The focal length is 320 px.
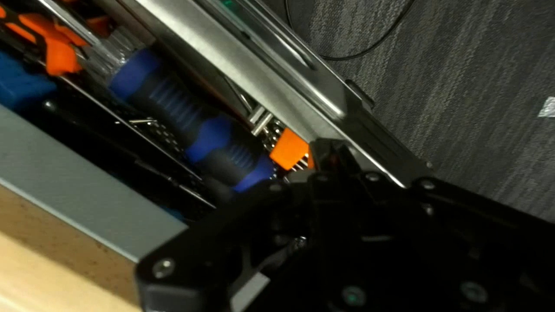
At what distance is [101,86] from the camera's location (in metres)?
0.180

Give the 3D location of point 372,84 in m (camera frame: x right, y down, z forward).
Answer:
(0.261, -0.205, 0.895)

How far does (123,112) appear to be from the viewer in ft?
0.628

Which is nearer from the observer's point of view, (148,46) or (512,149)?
(148,46)

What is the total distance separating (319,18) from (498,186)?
2.467 feet

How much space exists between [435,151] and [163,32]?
953 mm

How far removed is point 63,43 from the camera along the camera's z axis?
0.539 ft

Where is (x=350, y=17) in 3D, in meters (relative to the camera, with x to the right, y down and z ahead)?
(0.181, -0.355, 0.811)

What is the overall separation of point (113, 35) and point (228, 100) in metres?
0.068

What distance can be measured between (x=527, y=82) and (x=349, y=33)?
0.472 m

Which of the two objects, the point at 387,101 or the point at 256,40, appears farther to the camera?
the point at 387,101

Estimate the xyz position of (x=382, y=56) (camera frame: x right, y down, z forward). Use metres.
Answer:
(0.276, -0.269, 0.853)

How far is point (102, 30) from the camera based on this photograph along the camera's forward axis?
0.168m

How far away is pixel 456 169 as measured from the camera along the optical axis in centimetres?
98.4

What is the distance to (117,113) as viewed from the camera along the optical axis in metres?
0.188

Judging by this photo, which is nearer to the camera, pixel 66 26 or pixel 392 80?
pixel 66 26

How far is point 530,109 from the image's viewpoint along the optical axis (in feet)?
2.797

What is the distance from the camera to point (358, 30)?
82.7 cm

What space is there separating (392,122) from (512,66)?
1.031ft

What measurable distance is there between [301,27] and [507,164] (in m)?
0.724

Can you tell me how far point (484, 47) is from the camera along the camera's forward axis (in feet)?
2.590
